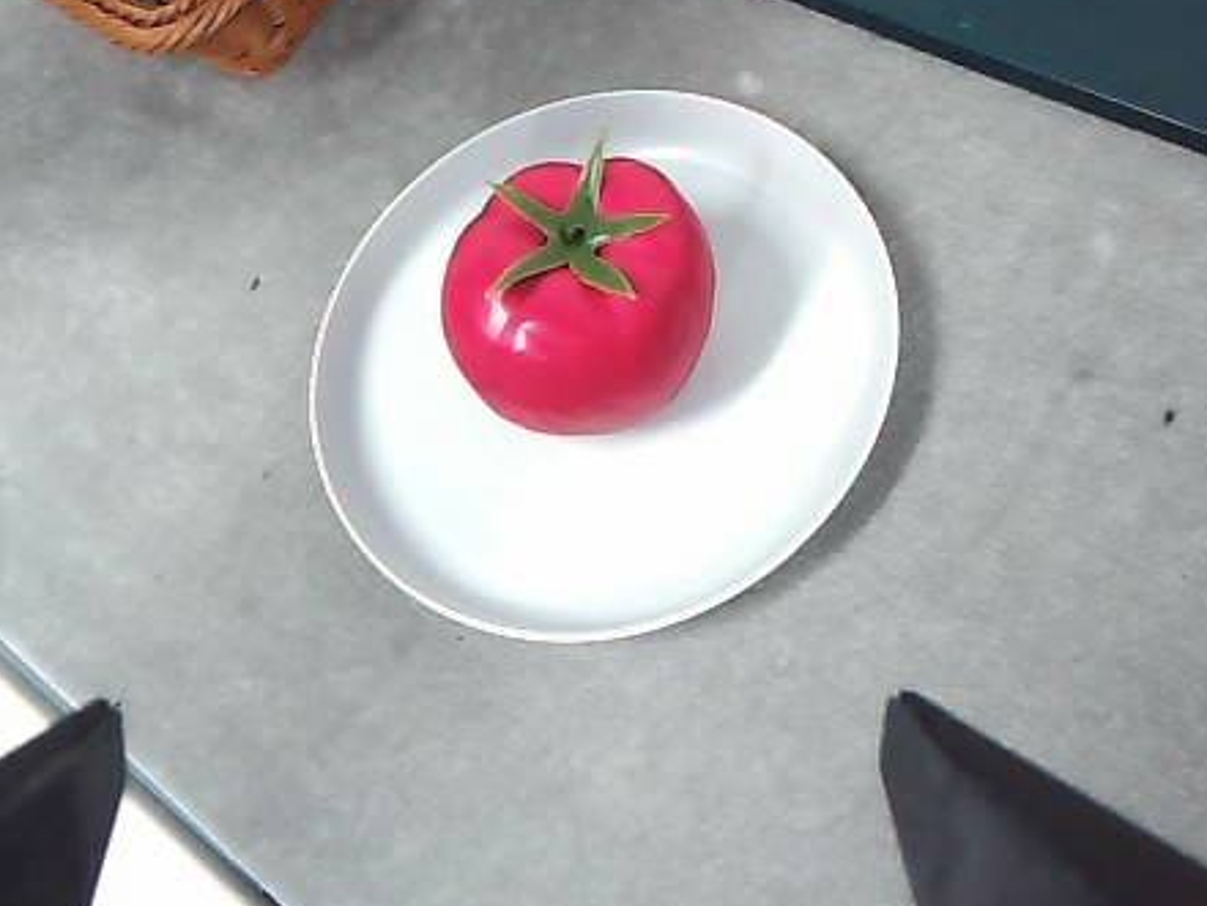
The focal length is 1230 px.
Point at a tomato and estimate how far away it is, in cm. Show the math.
Pixel: (576, 305)
Opposite edges: (517, 420), (645, 163)
Size in pixels = √((645 − 517)² + (420 − 163)²) = 287 px
Actual size ≈ 8.2 cm
Depth = focal length × actual size / size in pixels = 1230 × 8.2 / 287 = 35.1 cm
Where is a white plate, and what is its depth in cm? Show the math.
Pixel: (532, 537)
Opposite edges: (390, 579), (816, 153)
Size in pixels = √((816 − 390)² + (579 − 153)²) = 602 px
Actual size ≈ 18.5 cm
Depth = focal length × actual size / size in pixels = 1230 × 18.5 / 602 = 37.8 cm
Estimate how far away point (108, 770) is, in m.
0.12
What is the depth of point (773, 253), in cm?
38.6
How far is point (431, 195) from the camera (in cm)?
42.4
